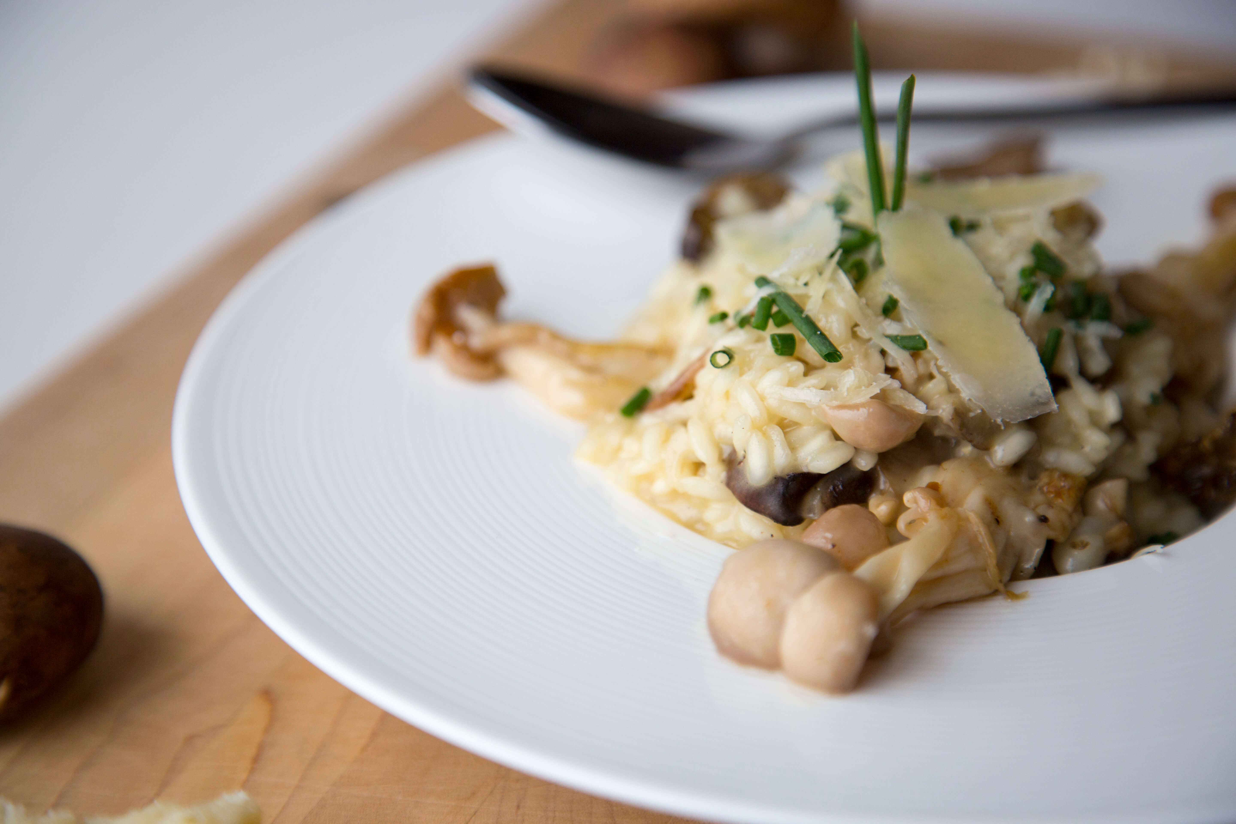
From where the picture was taken, the long chive sprig near x=868, y=124 is about 9.8 inches away.
From where the picture was taken, the cheese shard on risotto near x=1003, y=193 is about 10.8 inches away.
From where the picture was taken, the sliced shiitake mushroom near x=799, y=492 is about 9.3 inches away.
From where the picture was taken, the parmesan shaving near x=962, y=316 is about 9.5 inches away.
From where the picture was taken, the surface at x=716, y=501 is about 9.6 inches away.
From where the picture was taken, the golden browned mushroom near x=524, y=347 is about 10.9 inches away.
